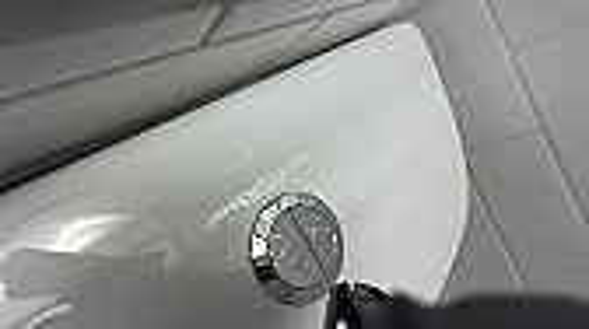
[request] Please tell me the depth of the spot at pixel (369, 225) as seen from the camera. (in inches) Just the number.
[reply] 7.6
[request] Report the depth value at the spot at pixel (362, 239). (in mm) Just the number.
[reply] 188
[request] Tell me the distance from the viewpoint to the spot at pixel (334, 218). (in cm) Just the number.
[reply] 18.0
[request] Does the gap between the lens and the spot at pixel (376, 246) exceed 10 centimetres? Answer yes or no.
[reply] Yes.
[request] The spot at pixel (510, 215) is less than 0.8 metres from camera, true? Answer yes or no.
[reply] Yes.
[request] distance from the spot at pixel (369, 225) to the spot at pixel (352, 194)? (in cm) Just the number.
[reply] 2.2
